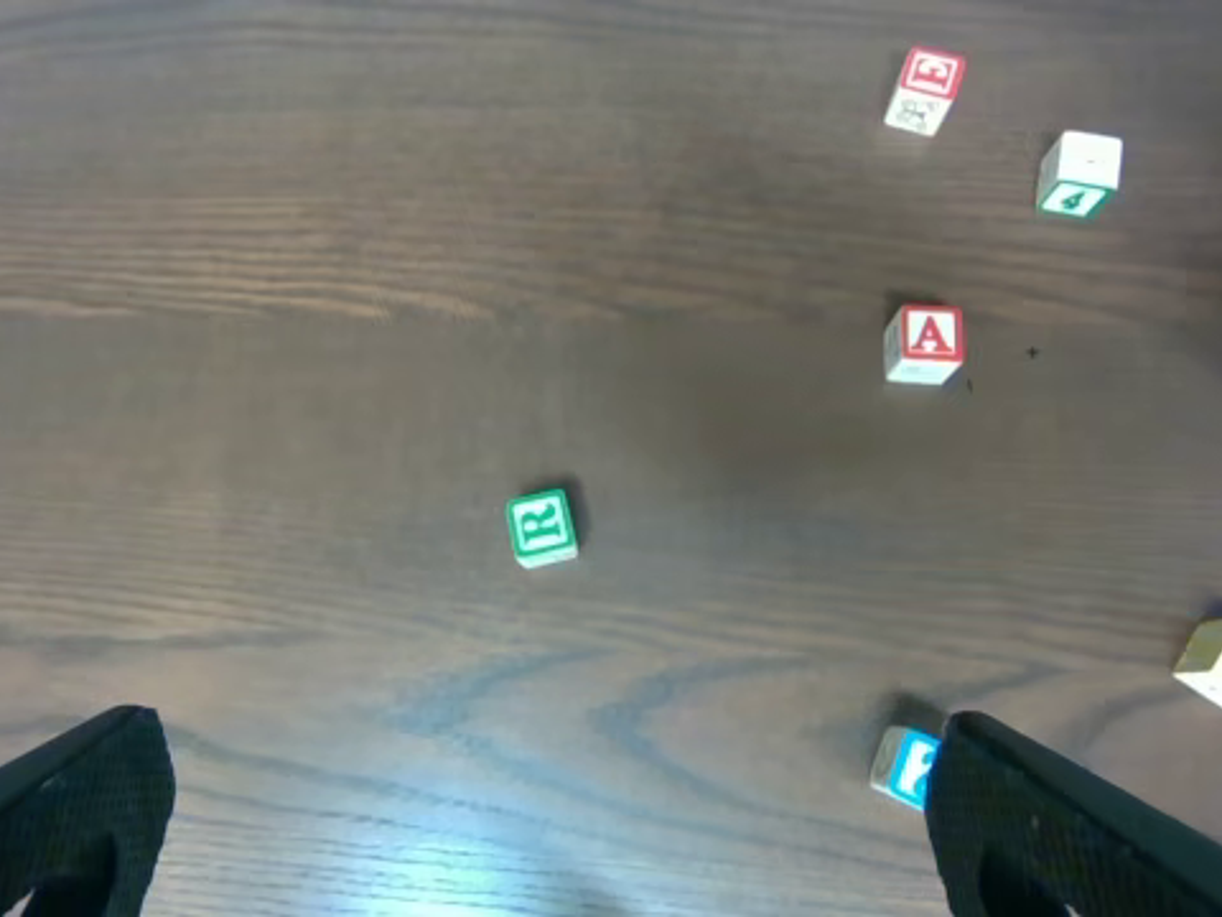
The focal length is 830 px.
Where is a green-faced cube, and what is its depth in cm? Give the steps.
Position in the image: (538, 510)
Endpoints: (534, 496), (549, 563)
Size in the image = √((549 - 534)² + (563 - 496)²) = 69 px
Physical size ≈ 3.3 cm
Distance from the camera = focal length · physical size / size in the image = 830 · 3.3 / 69 = 39.7 cm
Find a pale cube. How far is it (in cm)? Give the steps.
Position in the image: (927, 327)
Endpoints: (924, 306), (924, 383)
Size in the image = 383 - 306 = 77 px
Physical size ≈ 3.9 cm
Distance from the camera = focal length · physical size / size in the image = 830 · 3.9 / 77 = 42.0 cm
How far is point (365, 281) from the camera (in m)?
0.486
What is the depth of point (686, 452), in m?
0.439
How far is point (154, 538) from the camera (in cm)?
45.6
